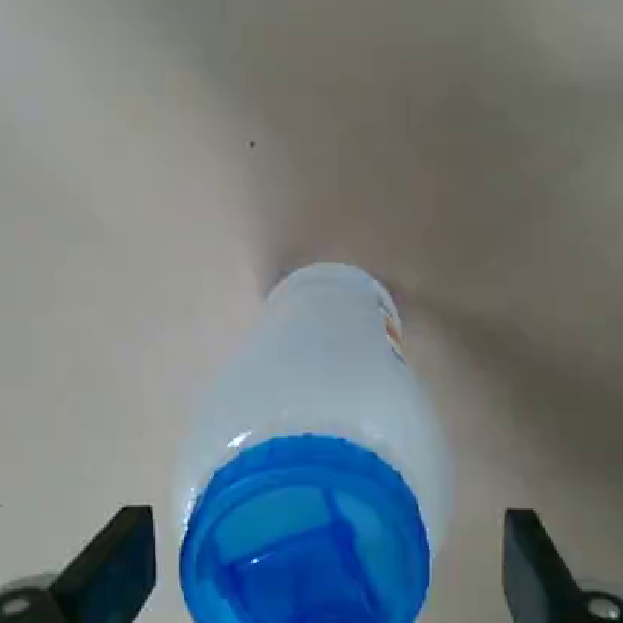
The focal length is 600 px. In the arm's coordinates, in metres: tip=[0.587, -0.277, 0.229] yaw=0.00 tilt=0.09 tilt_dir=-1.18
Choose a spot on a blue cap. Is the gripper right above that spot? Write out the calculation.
Blue cap: pixel (303, 548)
Spot straight below the gripper: (332, 517)
Error right in the image ~ -0.006 m
Error up in the image ~ 0.005 m (measured parallel to the ground, though from here the point appears below the landing spot)
Image right, in the arm's axes = (cos(yaw), sin(yaw)) = (cos(0.00), sin(0.00)) = (1.000, 0.000)
Image up, in the arm's axes = (-sin(yaw), cos(yaw)) = (0.000, 1.000)
Move = error right * image right + error up * image up = -0.006 * (1.000, 0.000) + 0.005 * (0.000, 1.000) = (-0.006, 0.005) m
Goal = tip + move = (0.587, -0.277) + (-0.006, 0.005) = (0.581, -0.272) m
Length of the move = sqrt((-0.006)**2 + 0.005**2) = 0.008 m
Lined up (within 0.02 m)? 0.008 < 0.02, so yes
